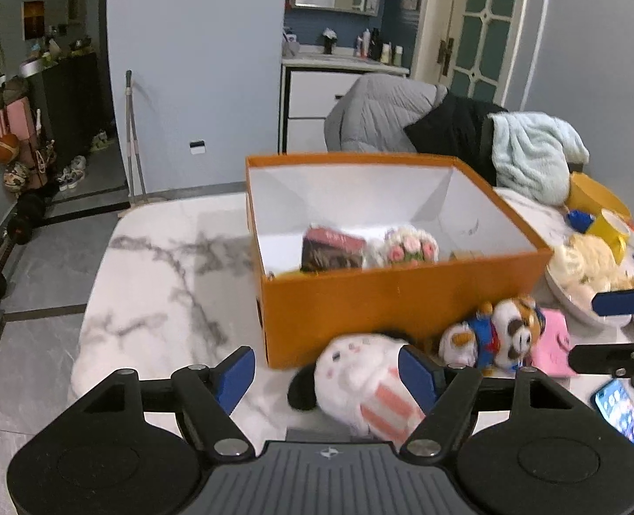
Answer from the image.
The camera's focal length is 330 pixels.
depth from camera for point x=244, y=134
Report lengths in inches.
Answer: About 67.5in from the camera.
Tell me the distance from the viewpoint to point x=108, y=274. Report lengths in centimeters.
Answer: 36.3cm, roughly.
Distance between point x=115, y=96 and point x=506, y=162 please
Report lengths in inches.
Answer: About 68.4in apart.
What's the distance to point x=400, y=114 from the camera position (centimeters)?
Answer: Estimated at 85.3cm.
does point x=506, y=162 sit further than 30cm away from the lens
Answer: Yep
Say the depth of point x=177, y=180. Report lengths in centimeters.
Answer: 176.3cm from the camera.
